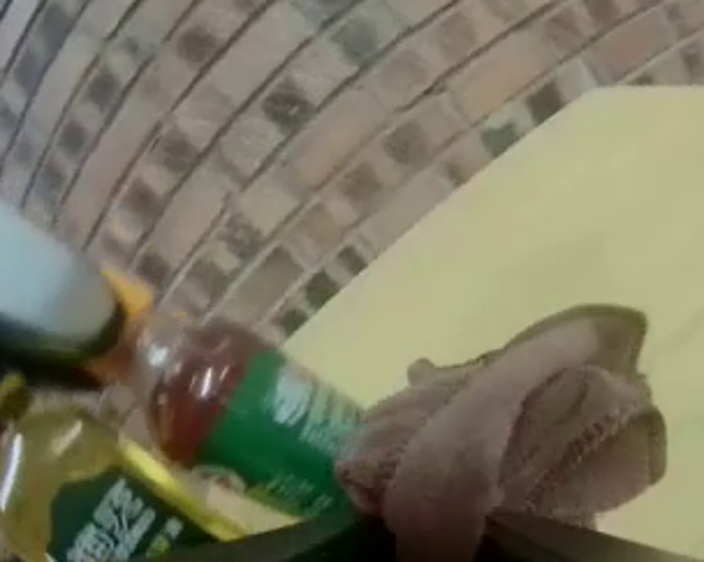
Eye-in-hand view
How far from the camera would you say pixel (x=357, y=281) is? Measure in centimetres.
Close to 43.8 centimetres.

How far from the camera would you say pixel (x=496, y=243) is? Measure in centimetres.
Close to 24.8 centimetres.

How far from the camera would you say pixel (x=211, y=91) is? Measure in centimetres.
Close to 37.2 centimetres.

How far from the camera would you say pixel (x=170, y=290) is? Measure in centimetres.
Close to 47.1 centimetres.

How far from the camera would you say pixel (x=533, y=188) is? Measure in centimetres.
Close to 26.8 centimetres.

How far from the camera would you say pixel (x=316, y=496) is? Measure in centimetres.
Close to 9.5 centimetres.

